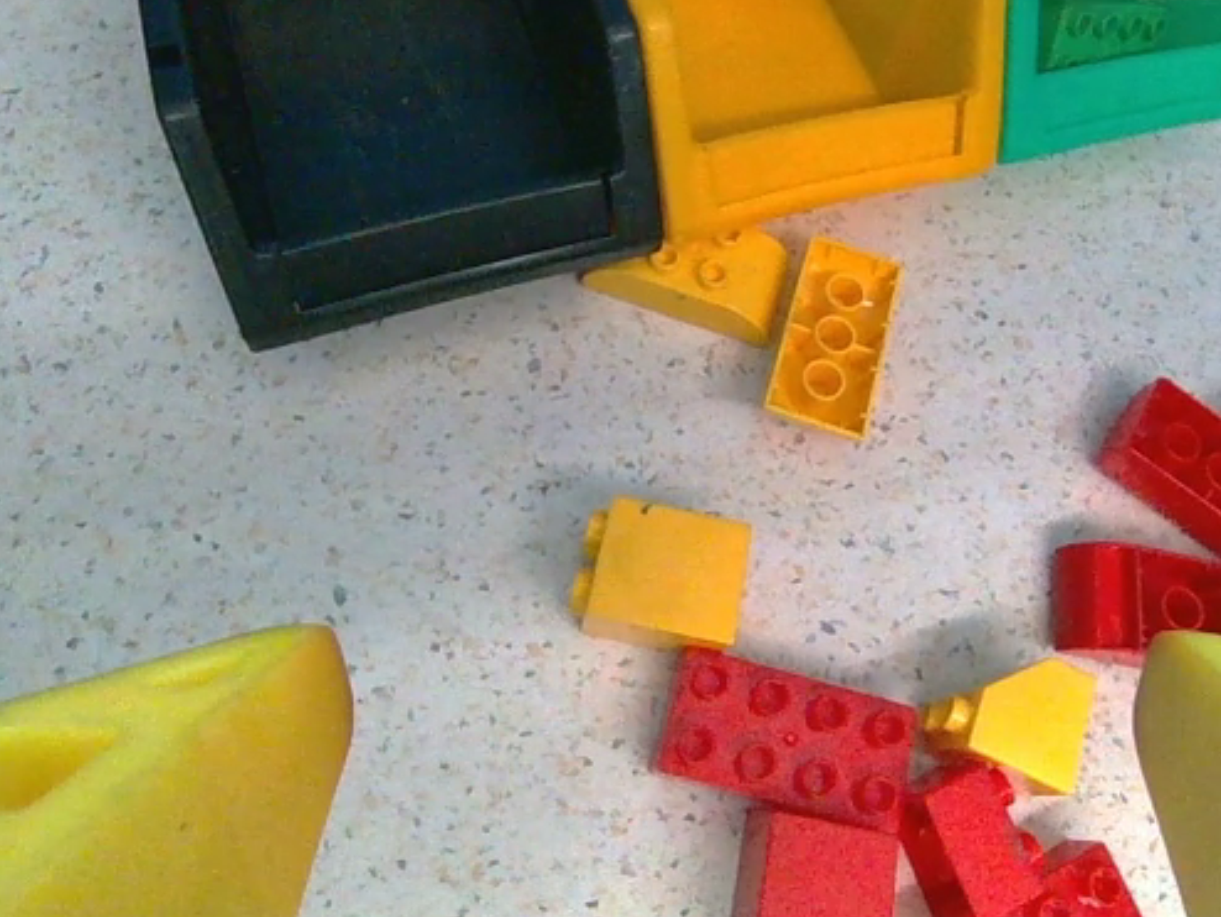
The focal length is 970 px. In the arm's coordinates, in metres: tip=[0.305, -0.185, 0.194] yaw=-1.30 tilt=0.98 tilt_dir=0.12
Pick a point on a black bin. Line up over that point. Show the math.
Black bin: at (384, 63)
Spot straight below the gripper: (593, 780)
Gap right in the image ≈ -0.090 m
Gap up in the image ≈ 0.223 m
Image right, in the arm's axes = (cos(yaw), sin(yaw)) = (cos(-1.30), sin(-1.30)) = (0.267, -0.964)
Image up, in the arm's axes = (-sin(yaw), cos(yaw)) = (0.964, 0.267)
Move = gap right × image right + gap up × image up = -0.090 × (0.267, -0.964) + 0.223 × (0.964, 0.267) = (0.191, 0.146) m
Goal = tip + move = (0.305, -0.185) + (0.191, 0.146) = (0.496, -0.039) m
Length of the move = √(0.191² + 0.146²) = 0.240 m
Lined up before moving (within 0.02 m)? 0.240 ≥ 0.02, so no
